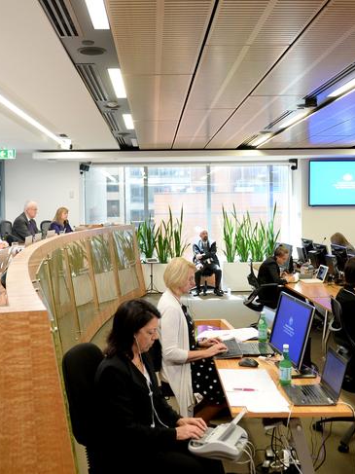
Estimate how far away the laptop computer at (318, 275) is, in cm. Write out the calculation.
Edges: (307, 283), (327, 266)
Actual span ≈ 35.9 cm
Span in the image = √((327 - 307)² + (283 - 266)²) = 26 px
Focal length ≈ 540 px
Depth = focal length · actual span / span in the image = 540 · 35.9 / 26 = 745.6 cm
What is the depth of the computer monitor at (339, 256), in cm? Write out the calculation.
Edges: (338, 245), (342, 271)
Actual span ≈ 36.1 cm
Span in the image = √((342 - 338)² + (271 - 245)²) = 26 px
Depth = focal length · actual span / span in the image = 540 · 36.1 / 26 = 749.8 cm
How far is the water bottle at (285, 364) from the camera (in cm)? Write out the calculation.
Edges: (285, 343), (285, 385)
Actual span ≈ 22.9 cm
Span in the image = 385 - 343 = 42 px
Depth = focal length · actual span / span in the image = 540 · 22.9 / 42 = 294.4 cm
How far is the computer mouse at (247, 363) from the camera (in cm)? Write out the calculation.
Edges: (238, 362), (258, 363)
Actual span ≈ 12.6 cm
Span in the image = √((258 - 238)² + (363 - 362)²) = 20 px
Depth = focal length · actual span / span in the image = 540 · 12.6 / 20 = 340.2 cm
